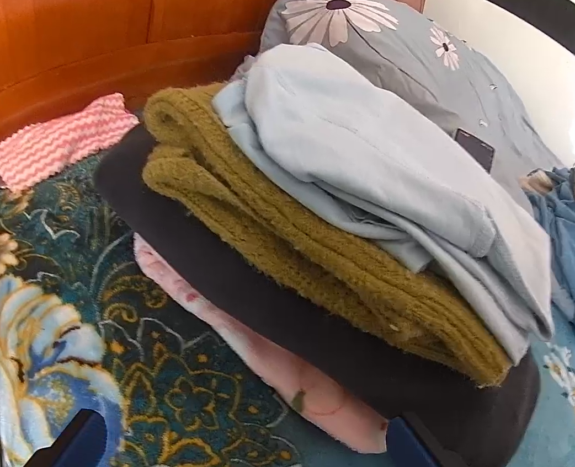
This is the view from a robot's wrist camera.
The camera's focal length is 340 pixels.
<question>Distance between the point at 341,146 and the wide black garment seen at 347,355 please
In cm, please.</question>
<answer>12.0 cm</answer>
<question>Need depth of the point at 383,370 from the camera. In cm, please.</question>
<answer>19.0 cm</answer>
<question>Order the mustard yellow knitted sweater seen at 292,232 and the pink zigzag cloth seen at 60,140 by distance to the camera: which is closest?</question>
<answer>the mustard yellow knitted sweater</answer>
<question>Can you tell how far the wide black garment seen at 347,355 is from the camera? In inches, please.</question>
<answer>7.6 in</answer>
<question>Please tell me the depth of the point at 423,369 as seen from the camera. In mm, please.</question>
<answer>186 mm</answer>
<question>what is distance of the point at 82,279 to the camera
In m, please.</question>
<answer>0.262 m</answer>
